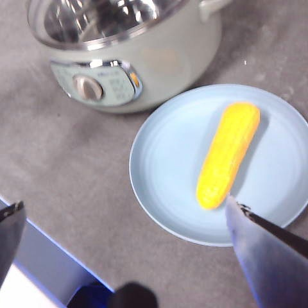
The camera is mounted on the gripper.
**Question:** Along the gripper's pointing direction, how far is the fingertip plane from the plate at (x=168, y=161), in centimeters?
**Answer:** 21.7 centimeters

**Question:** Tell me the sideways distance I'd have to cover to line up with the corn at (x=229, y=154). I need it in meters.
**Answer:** 0.106 meters to the right

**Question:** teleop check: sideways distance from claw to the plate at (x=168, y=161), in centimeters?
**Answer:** 5.1 centimeters to the right

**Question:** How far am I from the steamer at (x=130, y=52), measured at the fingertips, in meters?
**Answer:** 0.222 meters

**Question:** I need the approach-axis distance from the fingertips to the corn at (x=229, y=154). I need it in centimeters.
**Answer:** 16.6 centimeters

